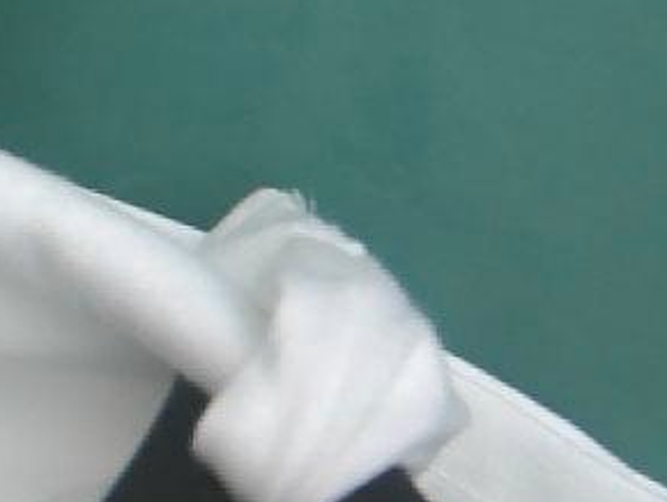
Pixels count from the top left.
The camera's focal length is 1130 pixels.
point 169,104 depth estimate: 19.7 cm.
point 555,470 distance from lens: 19.9 cm.
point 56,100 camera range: 19.6 cm.
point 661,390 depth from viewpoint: 20.1 cm.
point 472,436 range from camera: 19.9 cm.
